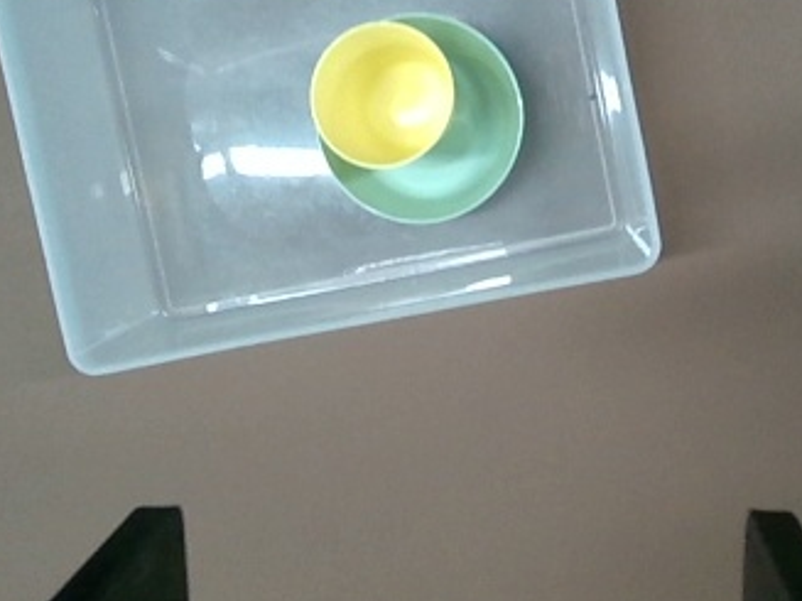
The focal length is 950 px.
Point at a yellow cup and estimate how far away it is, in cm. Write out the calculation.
Pixel: (383, 77)
Edge pixels: (381, 23), (381, 168)
Size in pixels = 168 - 23 = 145 px
Real size ≈ 7.6 cm
Distance from the camera = focal length × real size / size in pixels = 950 × 7.6 / 145 = 49.8 cm
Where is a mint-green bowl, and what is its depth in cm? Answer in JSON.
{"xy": [464, 168], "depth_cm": 54.4}
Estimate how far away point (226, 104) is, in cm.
59.0
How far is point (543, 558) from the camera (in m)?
0.597
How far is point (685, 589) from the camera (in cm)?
59.4
